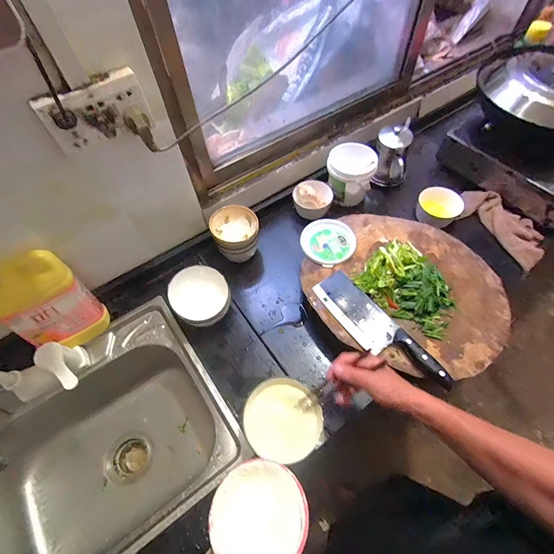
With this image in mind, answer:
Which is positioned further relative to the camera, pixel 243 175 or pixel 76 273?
pixel 243 175

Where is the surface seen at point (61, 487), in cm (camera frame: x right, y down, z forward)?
(-47.5, 46.5, 66.9)

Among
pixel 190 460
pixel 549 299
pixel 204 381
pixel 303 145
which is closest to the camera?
pixel 204 381

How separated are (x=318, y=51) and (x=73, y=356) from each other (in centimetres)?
104.4

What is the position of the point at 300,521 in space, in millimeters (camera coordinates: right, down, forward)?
(27, 286, 355)

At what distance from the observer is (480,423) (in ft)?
1.293

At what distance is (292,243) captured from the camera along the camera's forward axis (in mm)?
822

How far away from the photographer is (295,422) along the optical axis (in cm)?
52.5

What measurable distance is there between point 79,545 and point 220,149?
0.948m

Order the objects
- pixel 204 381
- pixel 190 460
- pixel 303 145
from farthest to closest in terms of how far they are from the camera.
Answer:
pixel 303 145, pixel 190 460, pixel 204 381

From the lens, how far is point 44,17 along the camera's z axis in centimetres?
36.2

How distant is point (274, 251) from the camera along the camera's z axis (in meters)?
0.810

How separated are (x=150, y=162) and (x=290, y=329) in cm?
45.0

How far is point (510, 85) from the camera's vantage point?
662 mm

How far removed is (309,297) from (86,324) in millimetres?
463

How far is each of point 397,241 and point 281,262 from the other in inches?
11.08

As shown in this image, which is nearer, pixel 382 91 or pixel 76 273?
pixel 76 273

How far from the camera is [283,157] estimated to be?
2.603ft

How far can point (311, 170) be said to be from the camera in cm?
83.9

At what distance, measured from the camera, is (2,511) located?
606 millimetres

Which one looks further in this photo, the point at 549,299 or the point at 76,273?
the point at 549,299

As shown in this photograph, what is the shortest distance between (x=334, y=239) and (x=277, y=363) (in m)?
0.310

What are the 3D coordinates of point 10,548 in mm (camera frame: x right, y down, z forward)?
(-510, 518, 579)
